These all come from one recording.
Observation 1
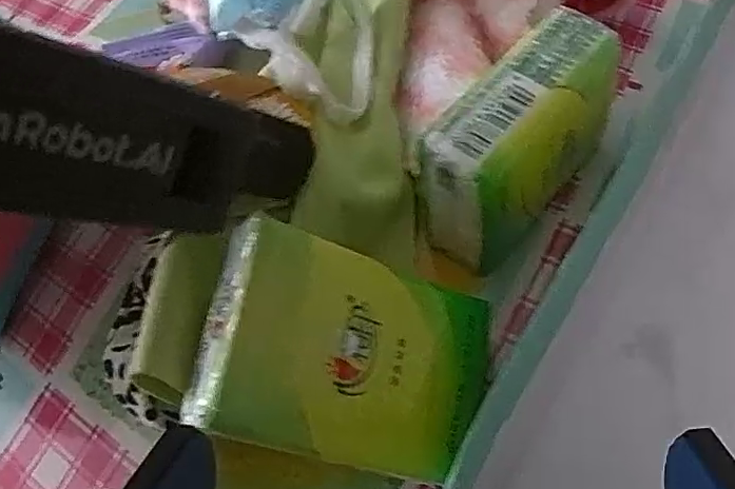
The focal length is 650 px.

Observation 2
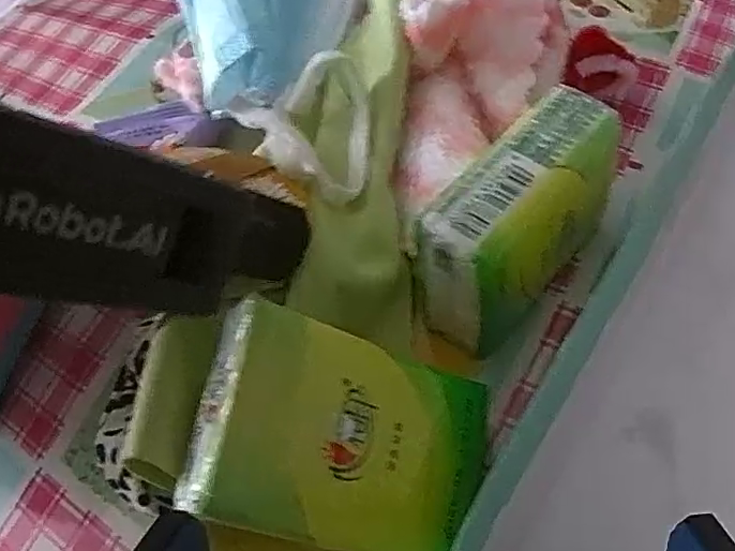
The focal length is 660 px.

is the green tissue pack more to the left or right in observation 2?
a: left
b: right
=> b
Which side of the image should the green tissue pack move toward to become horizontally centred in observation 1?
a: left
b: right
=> a
